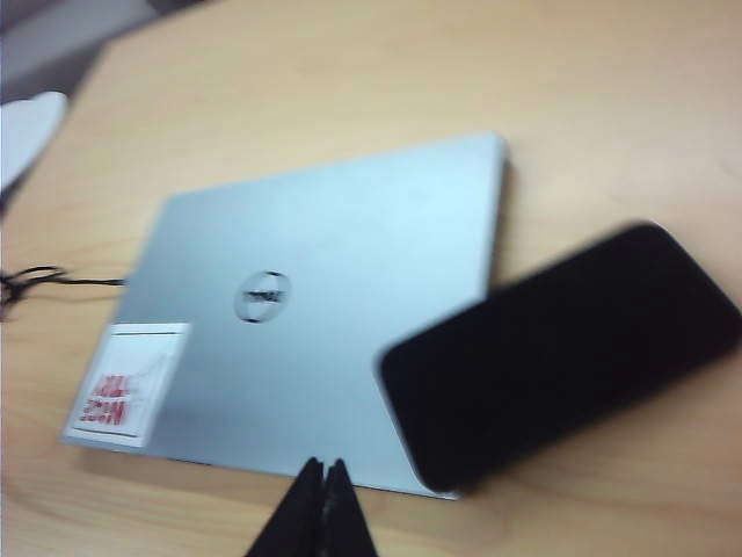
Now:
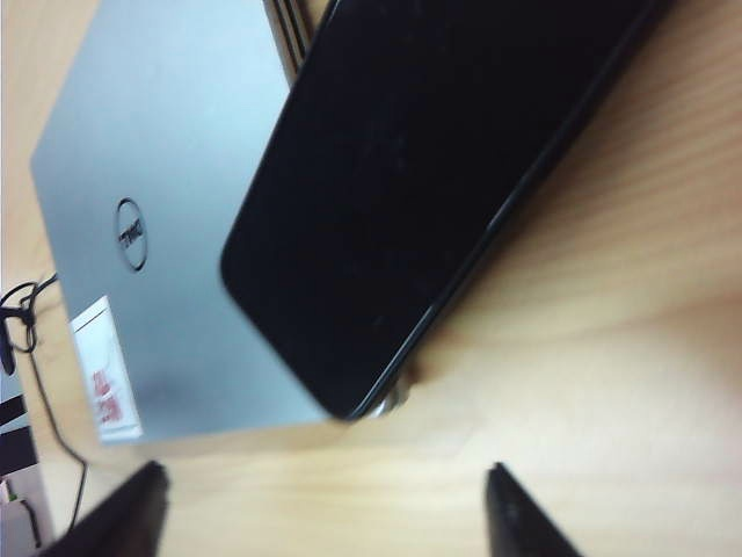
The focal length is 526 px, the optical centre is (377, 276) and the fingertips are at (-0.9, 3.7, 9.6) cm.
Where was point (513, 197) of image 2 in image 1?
[602, 407]
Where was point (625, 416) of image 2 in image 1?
out of view
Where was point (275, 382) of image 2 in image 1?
[363, 448]
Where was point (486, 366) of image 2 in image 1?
[529, 500]
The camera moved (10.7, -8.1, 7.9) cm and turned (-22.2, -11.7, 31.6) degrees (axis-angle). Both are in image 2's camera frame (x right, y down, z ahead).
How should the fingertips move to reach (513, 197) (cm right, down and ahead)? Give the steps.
Match in image 1: (602, 407)
Lens distortion: small
Corrected for the turn = (602, 407) rotated by (22.2, 11.7, -31.6) degrees = (731, 21)
Parallax in x = 731 - 513 = 218 px
Pixels from centre = 731 - 377 = 354 px
Depth = (focal length * move right - pixels from centre * move ahead) / parallax = (526 * 10.7 - 354 * 7.9) / 218 = (5628.2 - 2796.6) / 218 = 2831.6 / 218 = 13.0 cm
Right of the camera = (x - centre x) * depth / focal length = (513 - 377) * 13.0 / 526 = 3.4 cm
Down from the camera = (y - centre y) * depth / focal length = (197 - 276) * 13.0 / 526 = -2.0 cm
Offset = (right, down, depth) - fingertips = (3.4, -2.0, 13.0) - (-0.9, 3.7, 9.6) = (4.3, -5.7, 3.4) cm
Between the fingers? no
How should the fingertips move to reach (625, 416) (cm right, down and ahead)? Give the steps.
Match in image 1: out of view, so can't triangulate
Depth: about 13.3 cm
Right of the camera = (x - centre x) * depth / focal length = (625 - 377) * 13.3 / 526 = 6.3 cm
Down from the camera = (y - centre y) * depth / focal length = (416 - 276) * 13.3 / 526 = 3.5 cm
Offset = (right, down, depth) - fingertips = (6.3, 3.5, 13.3) - (-0.9, 3.7, 9.6) = (7.2, -0.2, 3.7) cm
Between the fingers? no
